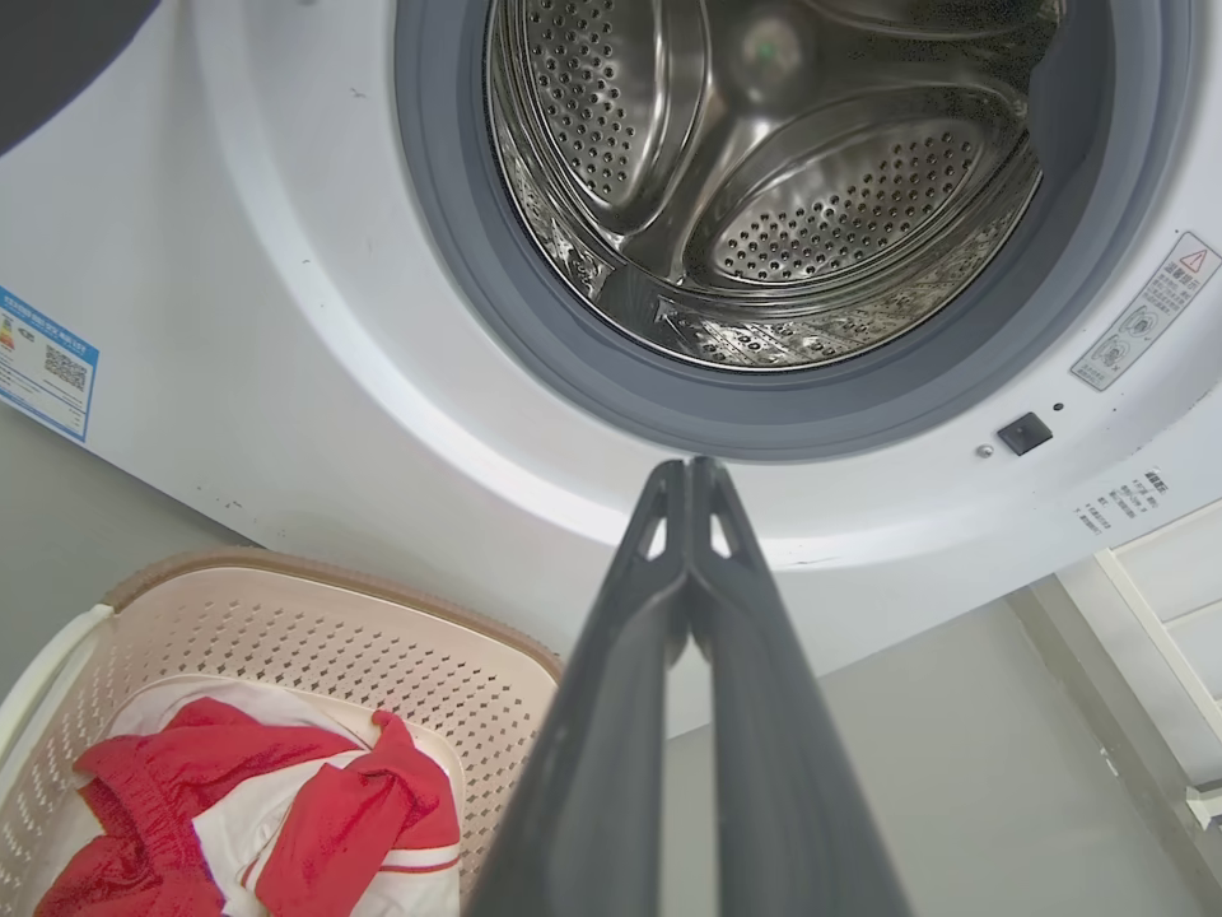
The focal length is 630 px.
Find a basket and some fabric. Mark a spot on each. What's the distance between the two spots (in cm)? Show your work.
Basket: pixel (253, 615), depth ≈ 38.8 cm
Fabric: pixel (271, 819), depth ≈ 34.3 cm
Offset across the image ≈ 11.1 cm
Depth offset = 38.8 − 34.3 = 4.5 cm
Distance = √(offset across the image² + depth offset²) = √(11.1² + 4.5²) = 12.0 cm
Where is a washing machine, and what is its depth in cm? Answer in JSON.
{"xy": [994, 263], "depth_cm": 33.9}
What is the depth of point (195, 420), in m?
0.391
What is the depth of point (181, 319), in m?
0.342
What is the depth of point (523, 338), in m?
0.346
